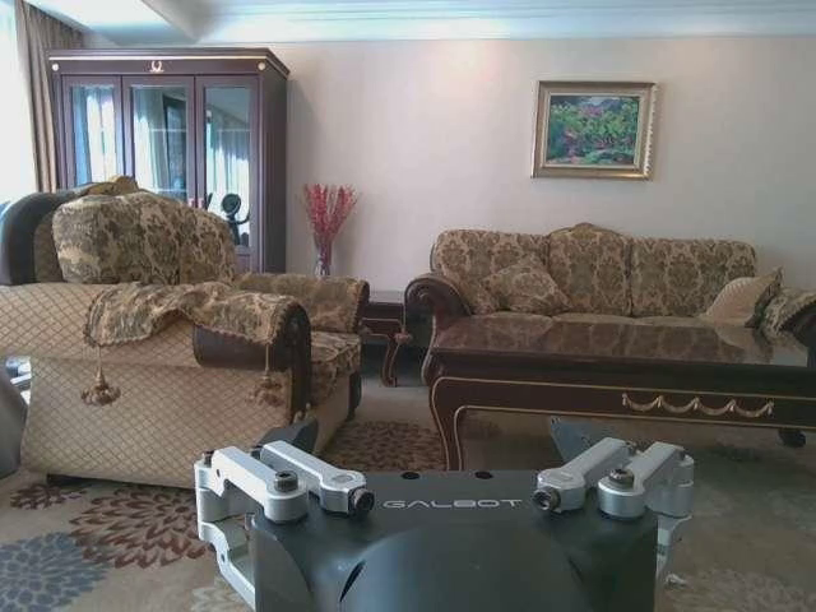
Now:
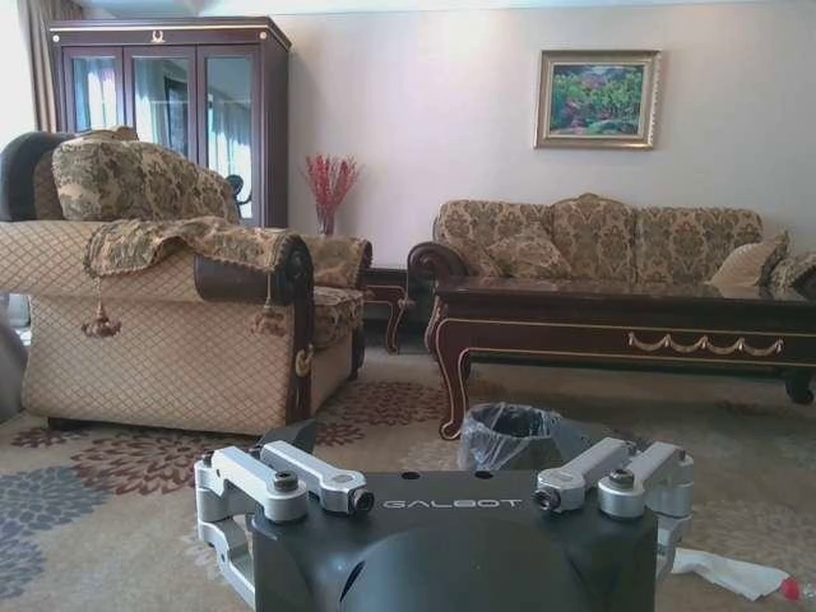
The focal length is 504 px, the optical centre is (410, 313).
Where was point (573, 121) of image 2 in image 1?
[569, 151]
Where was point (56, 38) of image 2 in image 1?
[55, 67]
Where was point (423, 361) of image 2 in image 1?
[420, 396]
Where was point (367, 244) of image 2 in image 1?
[365, 284]
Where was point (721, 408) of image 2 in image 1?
[713, 453]
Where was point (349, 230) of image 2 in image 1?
[347, 256]
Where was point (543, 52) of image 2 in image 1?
[540, 83]
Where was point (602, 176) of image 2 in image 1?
[598, 205]
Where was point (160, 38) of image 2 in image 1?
[158, 68]
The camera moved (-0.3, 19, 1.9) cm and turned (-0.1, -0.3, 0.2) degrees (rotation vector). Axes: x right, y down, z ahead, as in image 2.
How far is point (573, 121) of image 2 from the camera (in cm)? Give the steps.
Match in image 1: (569, 151)
Lens distortion: small
Corrected for the turn = (569, 151) rotated by (0.1, 0.3, -0.2) degrees = (571, 149)
Parallax in y = 149 − 121 = 28 px
Pixels from centre = 149 − 313 = -164 px
Depth = (focal length × move down − pixels from centre × move ahead) ÷ parallax = (504 × 19 − (-164) × 1.9) ÷ 28 = (9576 − (-311.6)) ÷ 28 = 9887.6 ÷ 28 = 353.1 cm
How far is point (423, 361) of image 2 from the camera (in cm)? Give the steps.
Match in image 1: (420, 396)
Lens distortion: small
Corrected for the turn = (420, 396) rotated by (0.1, 0.3, -0.2) degrees = (423, 395)
Parallax in y = 395 − 361 = 34 px
Pixels from centre = 395 − 313 = 82 px
Depth = (focal length × move down − pixels from centre × move ahead) ÷ parallax = (504 × 19 − 82 × 1.9) ÷ 34 = (9576 − 155.8) ÷ 34 = 9420.2 ÷ 34 = 277.1 cm
